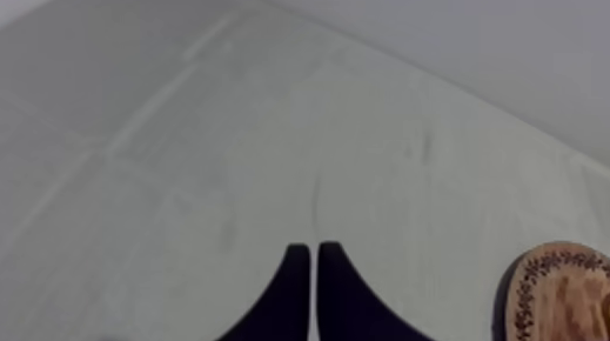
**Question:** Checking: how far is the spot at pixel (549, 303) from my camera right now? (in metres) Round it.
**Answer:** 0.37

**Question:** How far back from the lens is point (109, 260)? (in metres) Round it.
**Answer:** 0.30

**Question:** I need the actual distance from point (101, 65) to the spot at pixel (549, 303), not the on-screen one. (in metres) Round it.
**Answer:** 0.53

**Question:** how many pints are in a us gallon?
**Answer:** 8 pints

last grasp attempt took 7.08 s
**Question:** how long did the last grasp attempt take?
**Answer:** 7.08 s

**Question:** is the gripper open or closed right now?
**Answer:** it looks closed or very nearly closed, with just a thin gap between the fingers.

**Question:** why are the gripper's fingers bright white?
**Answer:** they aren't, they're dark

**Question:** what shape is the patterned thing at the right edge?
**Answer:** rounded, partly cut off

